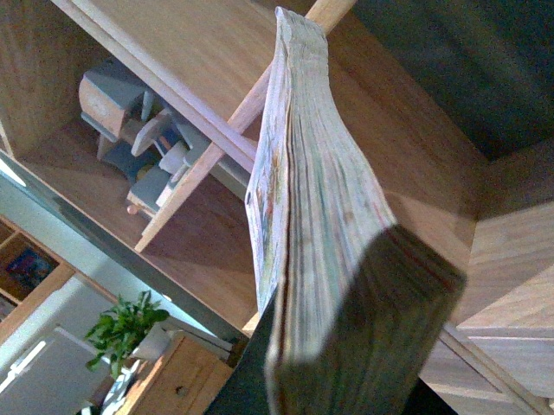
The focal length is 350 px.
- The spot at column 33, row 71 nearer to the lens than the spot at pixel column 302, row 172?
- no
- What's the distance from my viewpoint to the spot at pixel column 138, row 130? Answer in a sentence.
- From the lens, the spot at pixel column 138, row 130 is about 554 mm away.
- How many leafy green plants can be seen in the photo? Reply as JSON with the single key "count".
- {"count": 1}
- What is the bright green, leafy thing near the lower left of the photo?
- It is a potted plant.
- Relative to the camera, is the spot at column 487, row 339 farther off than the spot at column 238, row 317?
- no
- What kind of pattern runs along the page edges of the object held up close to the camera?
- Thin lengthwise stripes
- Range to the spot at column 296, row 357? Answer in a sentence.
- Relative to the camera, the spot at column 296, row 357 sits at a depth of 61 mm.
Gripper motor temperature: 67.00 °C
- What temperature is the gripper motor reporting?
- The gripper motor is reporting 67.00 °C.
